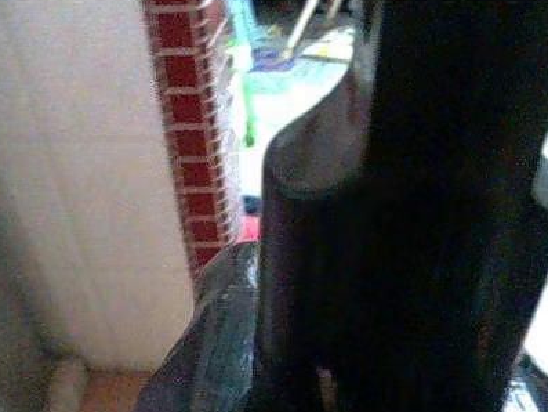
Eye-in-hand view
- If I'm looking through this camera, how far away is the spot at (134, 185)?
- Around 84.6 centimetres.
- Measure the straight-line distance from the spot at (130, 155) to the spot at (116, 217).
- I'd say 11.7 centimetres.
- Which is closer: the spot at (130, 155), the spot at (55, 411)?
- The spot at (130, 155) is closer to the camera.
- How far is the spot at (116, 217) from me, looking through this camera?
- Maybe 88.2 centimetres.
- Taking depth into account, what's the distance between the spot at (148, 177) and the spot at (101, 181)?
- Best guess: 7.4 centimetres.
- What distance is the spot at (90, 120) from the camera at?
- The spot at (90, 120) sits about 79.5 centimetres away.
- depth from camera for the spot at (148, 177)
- The camera is 83.5 centimetres from the spot at (148, 177).
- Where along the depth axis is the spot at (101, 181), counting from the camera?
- The spot at (101, 181) sits about 85.0 centimetres away.
